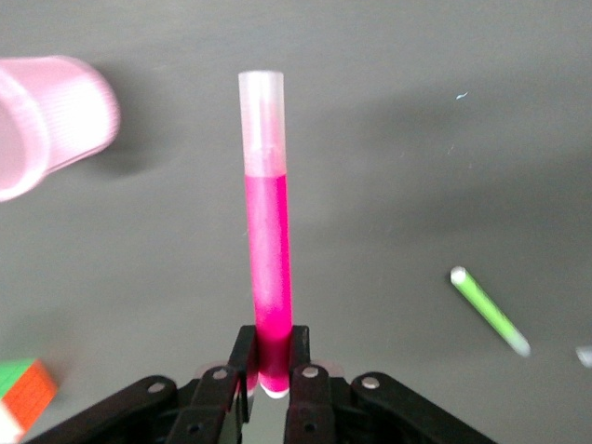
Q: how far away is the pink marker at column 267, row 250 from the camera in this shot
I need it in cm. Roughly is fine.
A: It's roughly 13 centimeters from the lens.
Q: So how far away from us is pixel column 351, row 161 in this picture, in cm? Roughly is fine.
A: Estimated at 32 centimeters.
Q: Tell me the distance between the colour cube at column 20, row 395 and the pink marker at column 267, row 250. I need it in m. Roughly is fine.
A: 0.46 meters
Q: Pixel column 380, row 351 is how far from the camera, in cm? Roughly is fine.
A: That's 41 centimeters.
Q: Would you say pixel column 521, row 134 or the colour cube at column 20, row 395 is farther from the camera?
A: The colour cube at column 20, row 395 is more distant.
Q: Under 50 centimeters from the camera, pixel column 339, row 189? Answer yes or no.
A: Yes
